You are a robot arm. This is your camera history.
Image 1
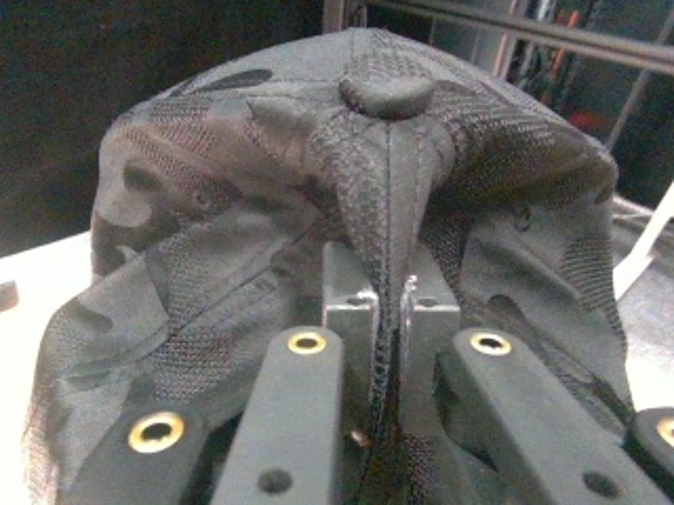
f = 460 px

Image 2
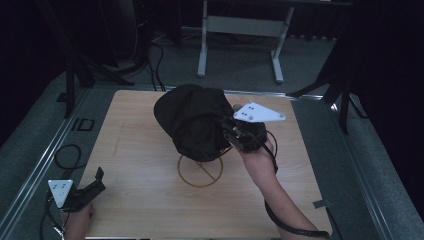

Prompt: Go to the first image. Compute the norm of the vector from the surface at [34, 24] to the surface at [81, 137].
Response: 0.29 meters.

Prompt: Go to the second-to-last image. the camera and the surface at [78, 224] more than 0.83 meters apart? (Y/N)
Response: Y.

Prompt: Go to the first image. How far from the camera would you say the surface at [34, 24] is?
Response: 1.01 meters.

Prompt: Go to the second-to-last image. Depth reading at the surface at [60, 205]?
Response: 1.25 meters.

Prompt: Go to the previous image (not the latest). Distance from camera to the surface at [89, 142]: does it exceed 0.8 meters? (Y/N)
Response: Y.

